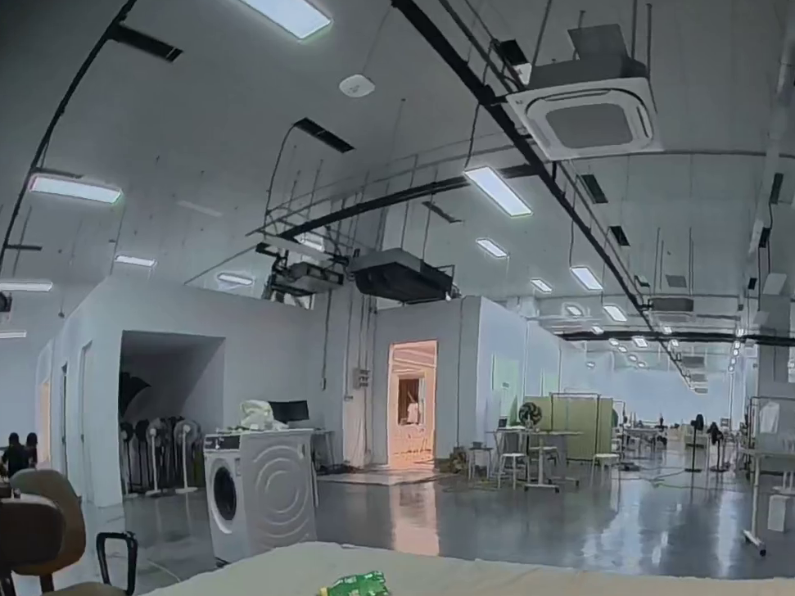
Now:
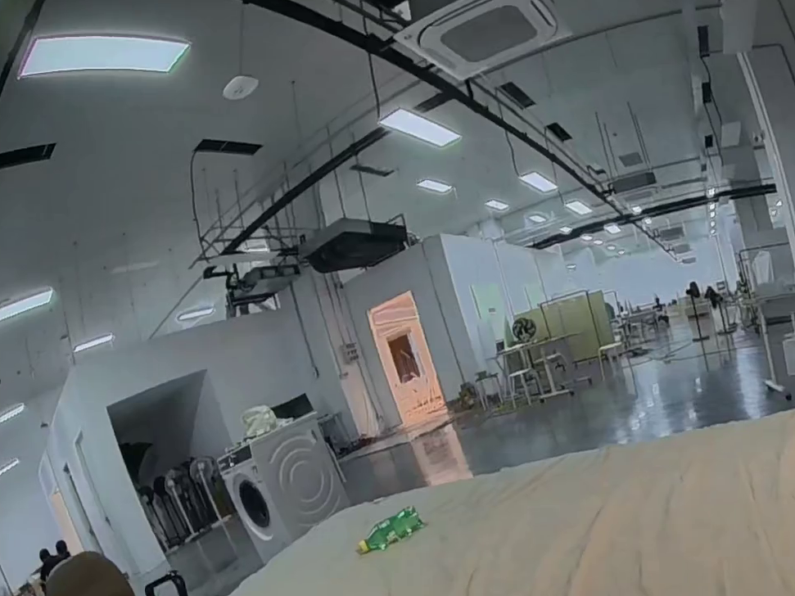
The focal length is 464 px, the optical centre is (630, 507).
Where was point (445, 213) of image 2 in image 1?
[493, 278]
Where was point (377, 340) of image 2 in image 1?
[390, 376]
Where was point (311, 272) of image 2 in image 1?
[353, 287]
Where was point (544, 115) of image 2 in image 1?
[611, 216]
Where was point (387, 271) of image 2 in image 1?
[422, 313]
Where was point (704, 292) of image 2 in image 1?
[707, 426]
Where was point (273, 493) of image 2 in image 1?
[247, 491]
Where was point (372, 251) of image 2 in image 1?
[415, 290]
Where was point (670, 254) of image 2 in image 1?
[685, 379]
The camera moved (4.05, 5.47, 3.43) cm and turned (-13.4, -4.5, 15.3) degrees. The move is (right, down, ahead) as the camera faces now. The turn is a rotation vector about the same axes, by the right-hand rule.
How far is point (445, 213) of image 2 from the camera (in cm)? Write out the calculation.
Match in image 1: (493, 278)
Lens distortion: too large to triangulate
Depth by eye ≈ 663.4 cm
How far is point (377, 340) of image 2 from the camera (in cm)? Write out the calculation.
Match in image 1: (390, 376)
Lens distortion: too large to triangulate
Depth by eye ≈ 700.2 cm
